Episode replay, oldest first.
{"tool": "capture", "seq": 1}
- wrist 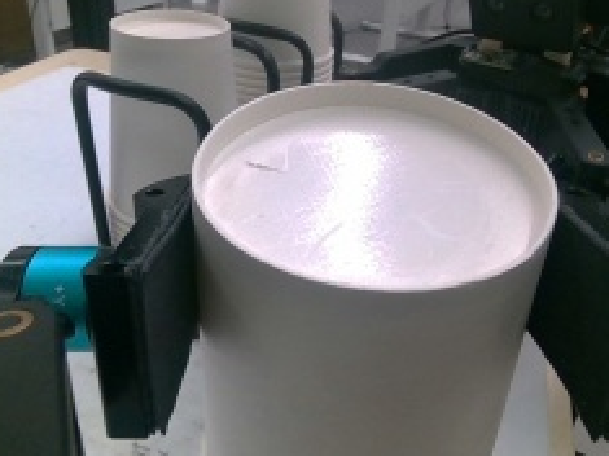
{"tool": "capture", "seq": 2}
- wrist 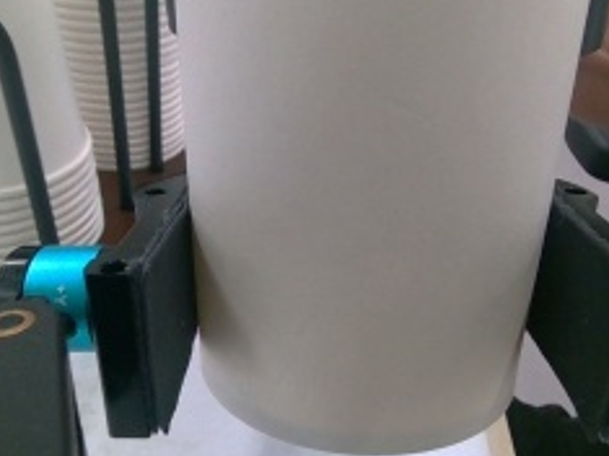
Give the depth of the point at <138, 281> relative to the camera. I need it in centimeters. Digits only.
7.6
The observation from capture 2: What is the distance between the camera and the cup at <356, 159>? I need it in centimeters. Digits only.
7.2
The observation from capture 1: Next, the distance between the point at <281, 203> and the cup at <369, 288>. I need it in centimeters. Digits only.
2.4
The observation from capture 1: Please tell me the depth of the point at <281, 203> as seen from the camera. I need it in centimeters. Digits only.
9.0
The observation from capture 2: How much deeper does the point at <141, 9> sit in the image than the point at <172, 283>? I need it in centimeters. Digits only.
16.9
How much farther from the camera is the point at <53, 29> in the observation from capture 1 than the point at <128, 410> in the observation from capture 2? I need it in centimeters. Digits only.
203.3
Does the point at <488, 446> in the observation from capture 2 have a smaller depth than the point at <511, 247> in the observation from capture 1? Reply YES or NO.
NO.
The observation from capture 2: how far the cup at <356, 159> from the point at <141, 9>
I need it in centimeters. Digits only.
22.0
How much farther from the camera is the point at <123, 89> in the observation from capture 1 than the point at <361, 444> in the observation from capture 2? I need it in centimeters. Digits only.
13.7
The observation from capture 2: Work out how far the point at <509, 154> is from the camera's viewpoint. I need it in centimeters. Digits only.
7.4
